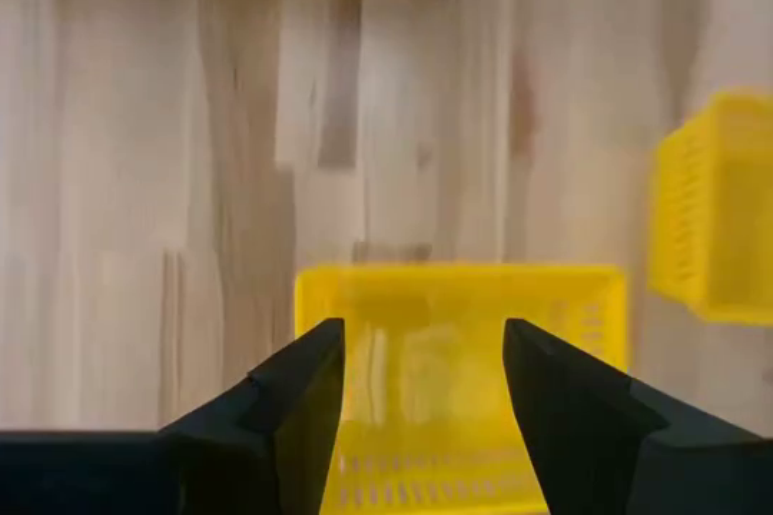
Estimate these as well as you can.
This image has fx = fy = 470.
Operator: What left-right shift would put the TCP in line with the yellow basket located at (x=747, y=245), in mm?
Robot: 221 millimetres right
Operator: Along the gripper's pointing direction, would the yellow basket located at (x=747, y=245) lie beyond a 430 millimetres advance?
Robot: No
